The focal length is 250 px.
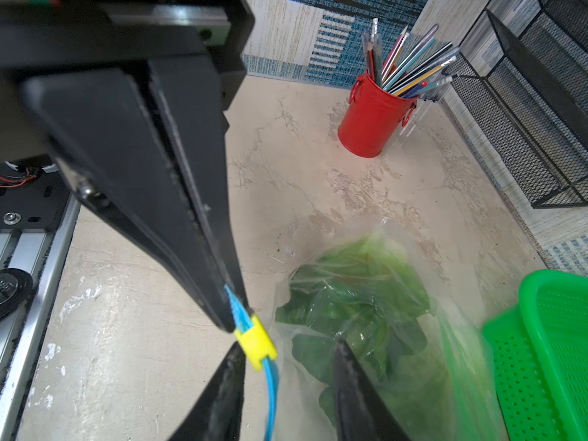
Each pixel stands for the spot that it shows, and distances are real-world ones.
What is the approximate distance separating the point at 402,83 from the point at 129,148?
1.470 ft

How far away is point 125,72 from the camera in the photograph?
0.07 m

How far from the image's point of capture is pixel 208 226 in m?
0.08

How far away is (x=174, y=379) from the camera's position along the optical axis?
0.764ft

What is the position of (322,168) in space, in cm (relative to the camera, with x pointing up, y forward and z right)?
(8.3, 42.0, 4.8)

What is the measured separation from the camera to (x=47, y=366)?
0.21 m

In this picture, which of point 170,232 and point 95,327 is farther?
point 95,327

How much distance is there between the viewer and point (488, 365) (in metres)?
0.32

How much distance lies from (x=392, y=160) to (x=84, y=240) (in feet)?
1.59

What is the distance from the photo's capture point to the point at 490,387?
306mm

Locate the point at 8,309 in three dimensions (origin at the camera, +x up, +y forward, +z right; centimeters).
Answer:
(-7.5, 22.0, -25.9)

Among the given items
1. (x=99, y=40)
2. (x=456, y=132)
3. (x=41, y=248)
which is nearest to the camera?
(x=99, y=40)

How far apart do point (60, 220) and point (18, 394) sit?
6.14 inches

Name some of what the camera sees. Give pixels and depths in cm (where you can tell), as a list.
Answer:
- red pencil cup (368, 122): 40.7 cm
- black mesh rack (552, 133)

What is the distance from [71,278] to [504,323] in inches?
19.17

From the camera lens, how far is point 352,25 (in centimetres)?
52.6

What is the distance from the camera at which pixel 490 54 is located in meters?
0.55

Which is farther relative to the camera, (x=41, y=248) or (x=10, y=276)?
(x=41, y=248)
